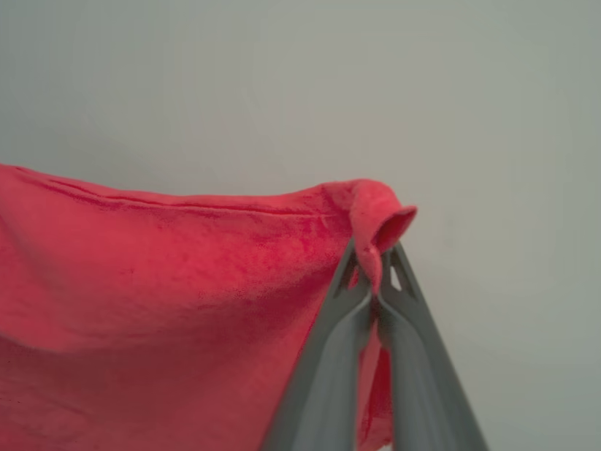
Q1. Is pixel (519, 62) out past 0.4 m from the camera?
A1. no

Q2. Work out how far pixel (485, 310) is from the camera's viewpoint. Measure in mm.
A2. about 370 mm

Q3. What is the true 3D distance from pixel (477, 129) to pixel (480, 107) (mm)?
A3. about 20 mm

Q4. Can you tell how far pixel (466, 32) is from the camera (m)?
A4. about 0.291 m

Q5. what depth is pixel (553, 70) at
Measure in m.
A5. about 0.273 m

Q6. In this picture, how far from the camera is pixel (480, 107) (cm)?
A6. about 30.5 cm

